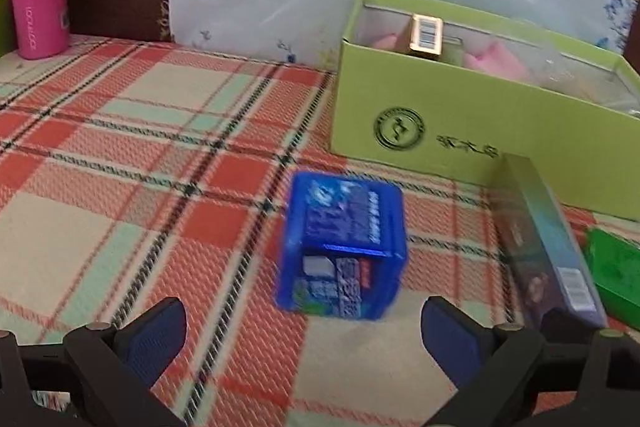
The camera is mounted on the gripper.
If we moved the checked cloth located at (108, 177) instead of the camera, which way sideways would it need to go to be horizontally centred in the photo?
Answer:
Right.
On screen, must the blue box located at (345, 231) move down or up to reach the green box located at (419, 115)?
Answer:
Up.
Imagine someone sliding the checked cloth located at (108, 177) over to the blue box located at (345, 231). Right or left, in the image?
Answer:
Right.
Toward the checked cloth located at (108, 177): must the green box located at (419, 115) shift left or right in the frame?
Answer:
Left.
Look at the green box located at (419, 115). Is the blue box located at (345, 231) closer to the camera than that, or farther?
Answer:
Closer.
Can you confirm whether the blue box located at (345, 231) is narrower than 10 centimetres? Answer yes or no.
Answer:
Yes.
